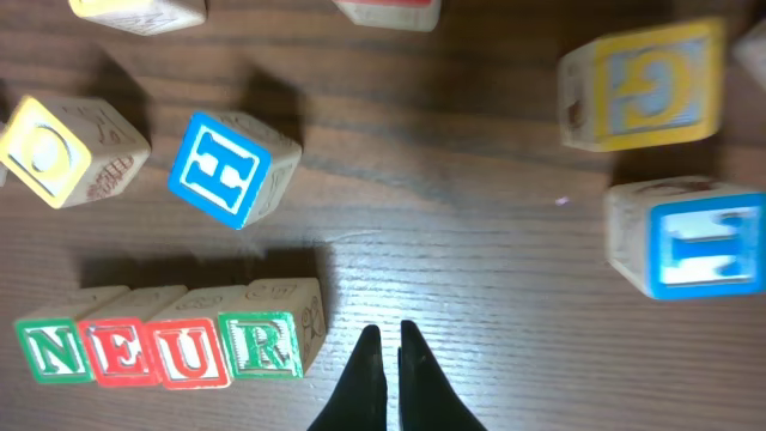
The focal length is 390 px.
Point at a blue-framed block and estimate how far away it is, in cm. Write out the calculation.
Location: (222, 165)
Opposite edges: (180, 151), (258, 190)
Size in pixels = √((258 - 180)² + (190 - 151)²) = 87 px
Actual size ≈ 3.0 cm
Depth = focal length · actual size / size in pixels = 390 · 3.0 / 87 = 13.4 cm
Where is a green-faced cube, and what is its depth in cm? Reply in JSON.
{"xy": [272, 321], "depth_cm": 13.9}
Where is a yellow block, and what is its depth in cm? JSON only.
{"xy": [46, 156], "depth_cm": 13.8}
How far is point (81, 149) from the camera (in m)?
0.134
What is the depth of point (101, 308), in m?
0.163
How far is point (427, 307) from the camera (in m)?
0.161
